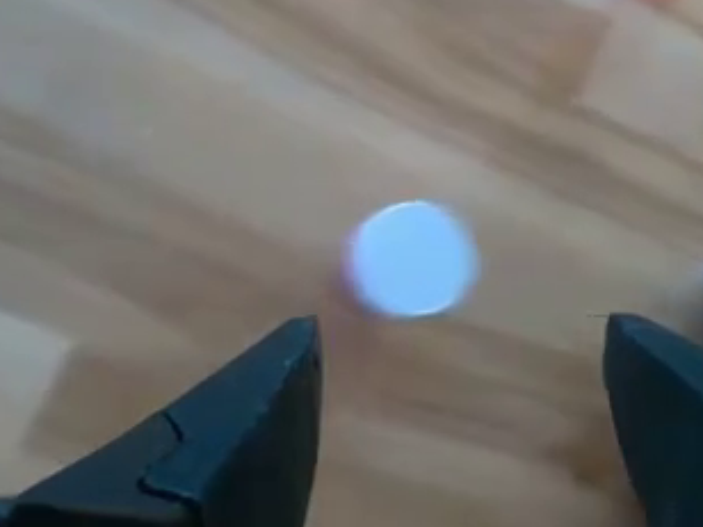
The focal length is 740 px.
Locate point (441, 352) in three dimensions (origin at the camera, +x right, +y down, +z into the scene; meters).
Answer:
(0.029, 0.028, 0.233)

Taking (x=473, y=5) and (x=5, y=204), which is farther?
(x=473, y=5)

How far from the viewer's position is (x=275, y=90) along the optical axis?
0.757 ft

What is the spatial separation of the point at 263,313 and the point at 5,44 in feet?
0.361

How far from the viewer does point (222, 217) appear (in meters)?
0.226

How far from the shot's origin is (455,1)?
0.788ft

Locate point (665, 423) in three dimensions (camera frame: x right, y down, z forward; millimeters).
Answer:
(37, 19, 86)

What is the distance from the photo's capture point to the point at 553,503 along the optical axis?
23.4cm

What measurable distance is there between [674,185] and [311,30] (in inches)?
5.24

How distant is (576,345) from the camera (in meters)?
0.238

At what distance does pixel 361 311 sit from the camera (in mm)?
230

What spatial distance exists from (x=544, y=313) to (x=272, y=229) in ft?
0.298

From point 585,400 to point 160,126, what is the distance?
159 millimetres

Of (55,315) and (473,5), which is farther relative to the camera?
(473,5)

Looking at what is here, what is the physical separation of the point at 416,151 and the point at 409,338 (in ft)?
0.194

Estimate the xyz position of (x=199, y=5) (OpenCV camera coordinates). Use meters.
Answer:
(-0.047, -0.080, 0.229)

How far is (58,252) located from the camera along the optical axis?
0.722 ft

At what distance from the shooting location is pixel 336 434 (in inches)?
8.94

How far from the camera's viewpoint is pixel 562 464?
236 mm

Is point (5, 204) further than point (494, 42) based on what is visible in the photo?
No

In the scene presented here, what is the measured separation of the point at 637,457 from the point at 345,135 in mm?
158
